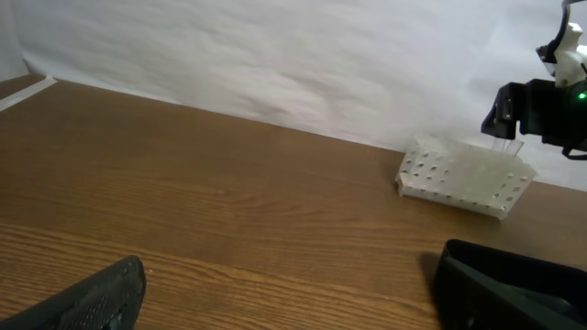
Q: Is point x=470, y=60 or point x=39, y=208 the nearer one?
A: point x=39, y=208
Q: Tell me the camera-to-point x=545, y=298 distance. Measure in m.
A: about 0.344 meters
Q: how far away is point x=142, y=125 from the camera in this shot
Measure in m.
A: about 0.527 meters
